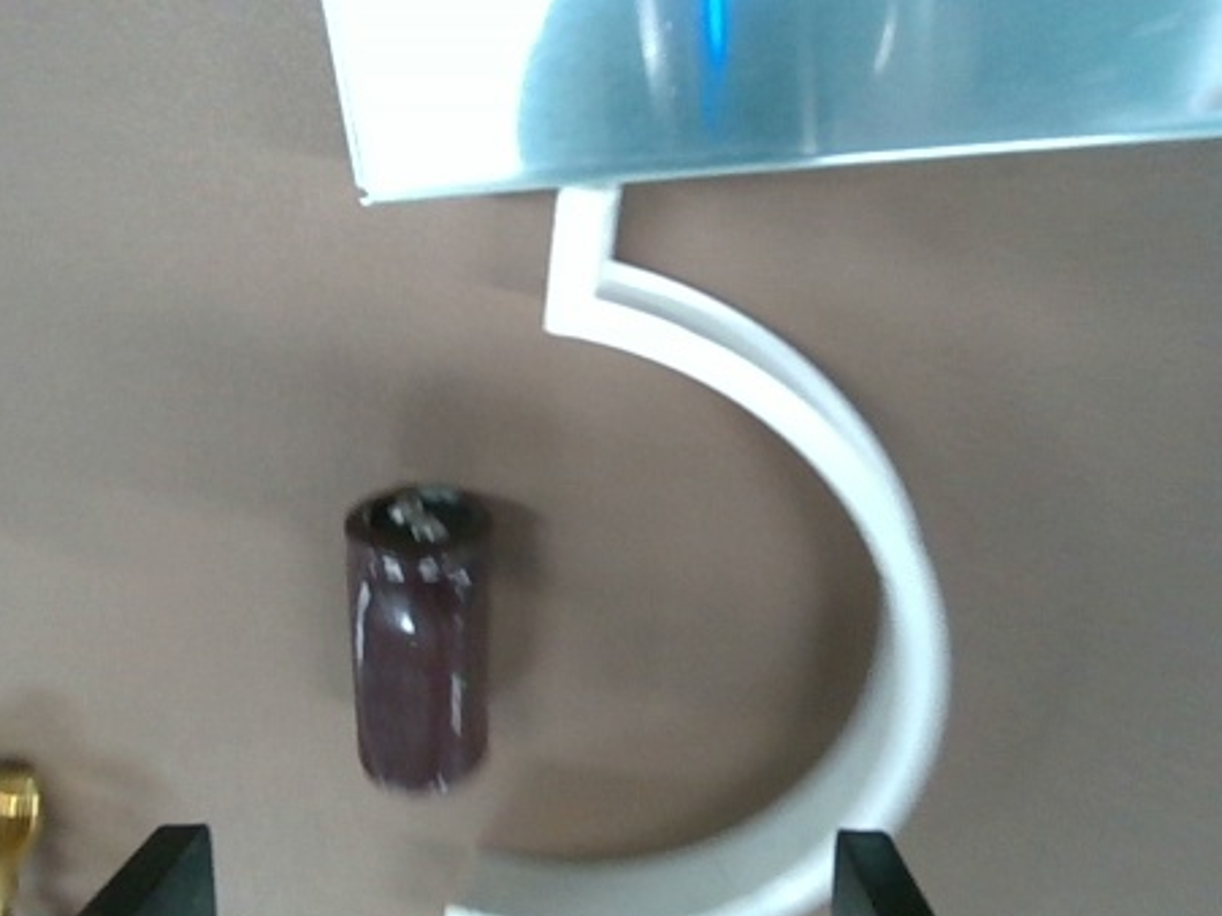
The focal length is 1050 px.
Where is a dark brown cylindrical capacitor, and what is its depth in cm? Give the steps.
Pixel: (413, 537)
Opposite edges: (417, 486), (417, 789)
Size in pixels = 789 - 486 = 303 px
True size ≈ 6.6 cm
Distance from the camera = focal length · true size / size in pixels = 1050 · 6.6 / 303 = 22.9 cm
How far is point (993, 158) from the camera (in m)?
0.184
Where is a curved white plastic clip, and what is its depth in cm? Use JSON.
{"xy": [716, 895], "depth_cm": 24.2}
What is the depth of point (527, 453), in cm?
22.1
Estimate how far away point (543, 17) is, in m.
0.146
